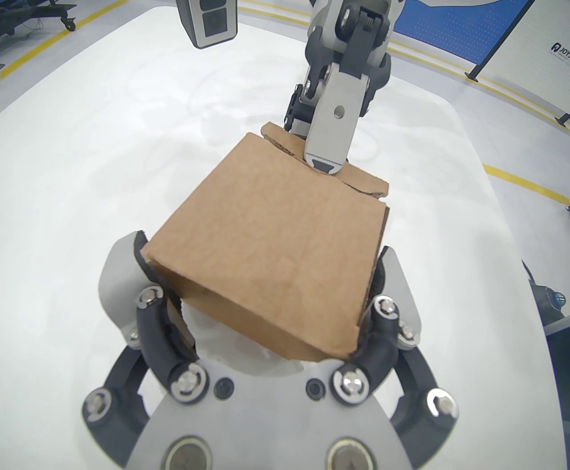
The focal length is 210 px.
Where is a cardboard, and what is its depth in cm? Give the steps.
Location: (272, 247)
Endpoints: (193, 192), (368, 288)
Size in pixels = sqrt((368 - 193)^2 + (288 - 192)^2) = 200 px
Physical size: about 8.4 cm
Depth = focal length * physical size / size in pixels = 210 * 8.4 / 200 = 8.8 cm
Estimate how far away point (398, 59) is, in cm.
198.7
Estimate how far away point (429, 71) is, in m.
1.972
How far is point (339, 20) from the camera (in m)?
0.102
